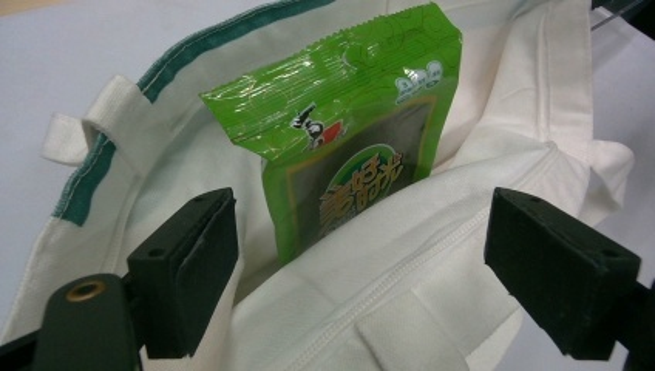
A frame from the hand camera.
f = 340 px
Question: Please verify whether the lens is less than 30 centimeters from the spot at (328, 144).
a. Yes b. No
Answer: a

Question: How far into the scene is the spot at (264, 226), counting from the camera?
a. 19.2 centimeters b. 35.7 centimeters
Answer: a

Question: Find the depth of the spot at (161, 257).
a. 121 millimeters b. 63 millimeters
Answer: b

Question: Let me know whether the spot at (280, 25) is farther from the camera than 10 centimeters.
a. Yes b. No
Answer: a

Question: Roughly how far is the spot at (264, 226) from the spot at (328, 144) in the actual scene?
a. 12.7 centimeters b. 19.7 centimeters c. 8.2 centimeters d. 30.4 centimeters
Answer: c

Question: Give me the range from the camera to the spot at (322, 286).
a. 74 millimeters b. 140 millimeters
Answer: b

